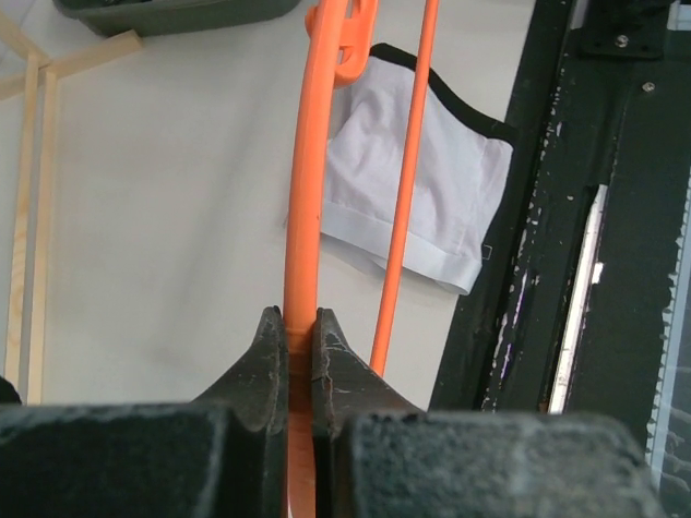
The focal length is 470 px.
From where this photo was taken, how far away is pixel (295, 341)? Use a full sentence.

The range from the camera to pixel (295, 341) is 11 cm.

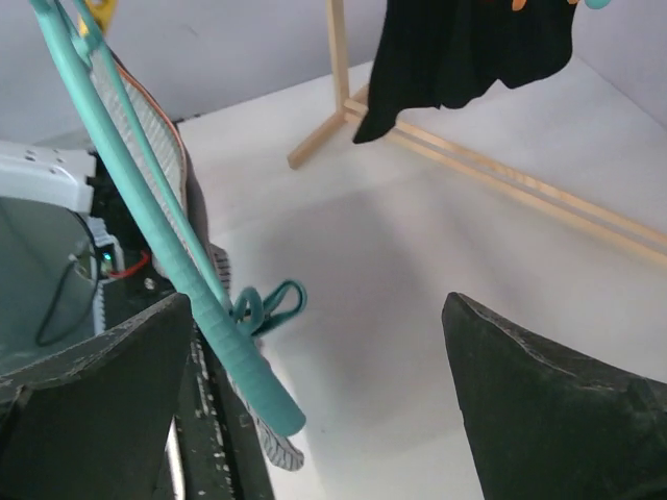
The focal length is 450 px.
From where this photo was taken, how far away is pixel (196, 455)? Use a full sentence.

The range from the camera to pixel (196, 455) is 48 cm.

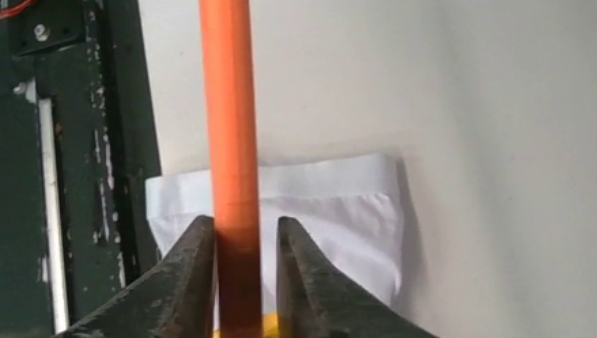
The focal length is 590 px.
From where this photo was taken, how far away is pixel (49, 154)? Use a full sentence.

The range from the camera to pixel (49, 154) is 47 cm.

